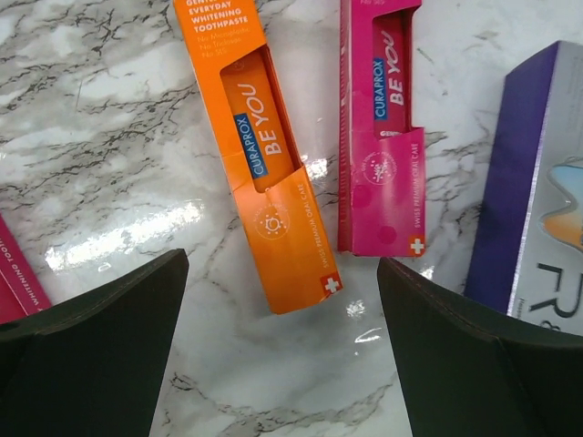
I need to line up with the pink carton at (381, 216). How far sideways? Report lengths in m. Number only. Positive means left.
Answer:
-0.048
Estimate the straight-line distance from the gripper tips to the orange carton at (225, 41). Report lengths in m. Number only.
Answer:
0.108
What forward advance puts the fingertips level with the pink carton at (381, 216)? Report lengths in m. Number only.
Answer:
0.029
